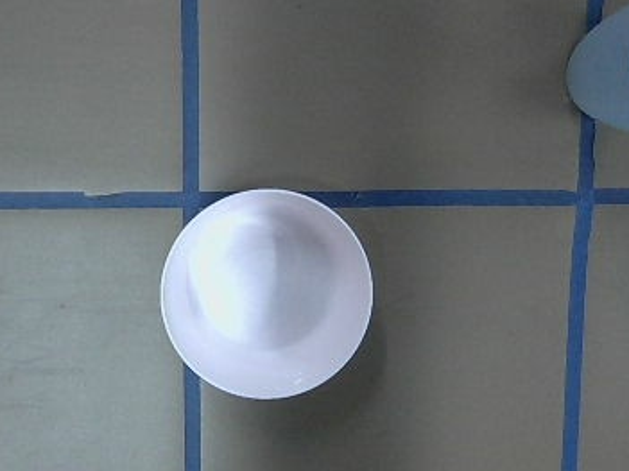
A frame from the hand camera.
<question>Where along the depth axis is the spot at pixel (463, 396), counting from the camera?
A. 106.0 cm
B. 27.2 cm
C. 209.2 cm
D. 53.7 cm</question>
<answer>D</answer>
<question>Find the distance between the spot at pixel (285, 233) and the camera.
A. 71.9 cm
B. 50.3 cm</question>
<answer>B</answer>
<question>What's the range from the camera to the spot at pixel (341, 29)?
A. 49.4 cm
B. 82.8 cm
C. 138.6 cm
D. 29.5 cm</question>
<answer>A</answer>
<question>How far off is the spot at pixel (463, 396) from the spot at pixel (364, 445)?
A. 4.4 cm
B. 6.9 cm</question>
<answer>B</answer>
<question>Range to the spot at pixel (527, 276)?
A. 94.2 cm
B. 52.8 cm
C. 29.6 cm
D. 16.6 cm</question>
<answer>B</answer>
